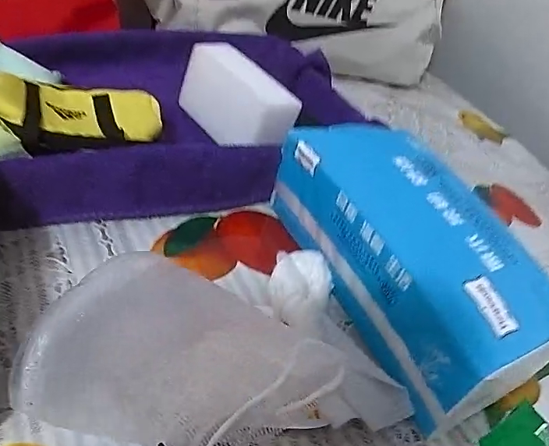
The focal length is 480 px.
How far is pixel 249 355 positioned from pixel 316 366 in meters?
0.021

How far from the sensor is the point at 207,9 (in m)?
0.417

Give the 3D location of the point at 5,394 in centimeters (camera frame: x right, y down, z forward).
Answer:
(-10.7, 6.5, 15.9)

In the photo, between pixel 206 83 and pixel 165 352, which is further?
pixel 206 83

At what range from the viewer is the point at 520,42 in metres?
0.604

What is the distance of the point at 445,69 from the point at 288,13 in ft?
1.324

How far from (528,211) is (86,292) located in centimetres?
36.8

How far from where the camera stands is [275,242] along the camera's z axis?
0.264m

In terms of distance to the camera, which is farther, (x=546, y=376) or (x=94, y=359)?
(x=546, y=376)

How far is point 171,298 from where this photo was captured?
0.161 meters

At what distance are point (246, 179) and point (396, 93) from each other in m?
0.307

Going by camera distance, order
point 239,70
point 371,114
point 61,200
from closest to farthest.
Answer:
point 61,200, point 239,70, point 371,114

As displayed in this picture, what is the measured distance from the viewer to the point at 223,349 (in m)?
0.147

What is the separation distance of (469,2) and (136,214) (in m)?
0.660

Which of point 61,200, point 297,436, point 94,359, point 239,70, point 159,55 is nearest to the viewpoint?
point 94,359

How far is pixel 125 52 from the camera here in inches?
15.27

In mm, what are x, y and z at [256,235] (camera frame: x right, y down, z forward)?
(-10, 7, 265)

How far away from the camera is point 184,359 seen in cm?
14.3

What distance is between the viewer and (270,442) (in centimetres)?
17.2

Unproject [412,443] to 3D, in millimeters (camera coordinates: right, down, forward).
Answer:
(63, 91, 185)

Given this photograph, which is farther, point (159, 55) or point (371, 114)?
point (371, 114)

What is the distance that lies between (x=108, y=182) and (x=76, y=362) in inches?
4.74

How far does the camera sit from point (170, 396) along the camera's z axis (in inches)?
5.18
